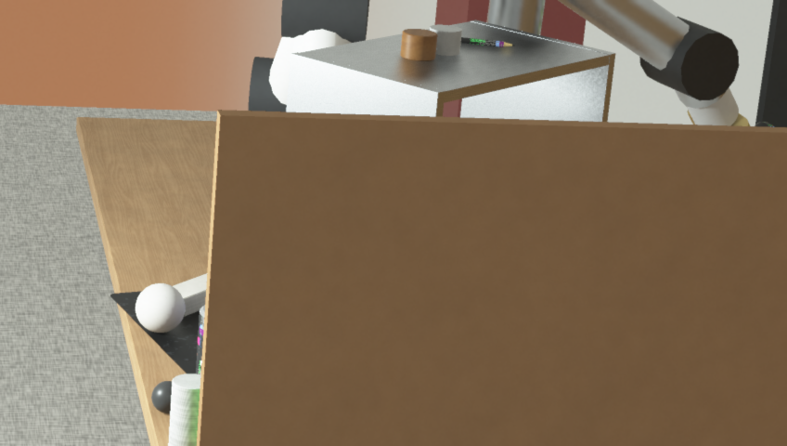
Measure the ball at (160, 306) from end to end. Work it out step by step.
Real span ≈ 6.5 cm
Edge pixels: (160, 283), (160, 332)
Apparent span = 332 - 283 = 49 px
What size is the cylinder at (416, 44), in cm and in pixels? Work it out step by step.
Real span ≈ 4.1 cm
Edge pixels: (401, 43), (435, 46)
Apparent span = √((435 - 401)² + (46 - 43)²) = 34 px
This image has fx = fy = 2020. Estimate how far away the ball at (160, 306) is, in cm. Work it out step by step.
Distance = focal length × real span / apparent span = 2020 × 6.5 / 49 = 268.0 cm
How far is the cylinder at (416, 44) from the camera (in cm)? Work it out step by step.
Distance = focal length × real span / apparent span = 2020 × 4.1 / 34 = 243.6 cm
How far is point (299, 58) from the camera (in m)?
2.38
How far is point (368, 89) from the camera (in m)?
2.32
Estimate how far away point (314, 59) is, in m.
2.37
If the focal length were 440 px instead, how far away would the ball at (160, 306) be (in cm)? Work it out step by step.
Distance = focal length × real span / apparent span = 440 × 6.5 / 49 = 58.4 cm
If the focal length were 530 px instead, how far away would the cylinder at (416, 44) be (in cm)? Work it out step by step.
Distance = focal length × real span / apparent span = 530 × 4.1 / 34 = 63.9 cm
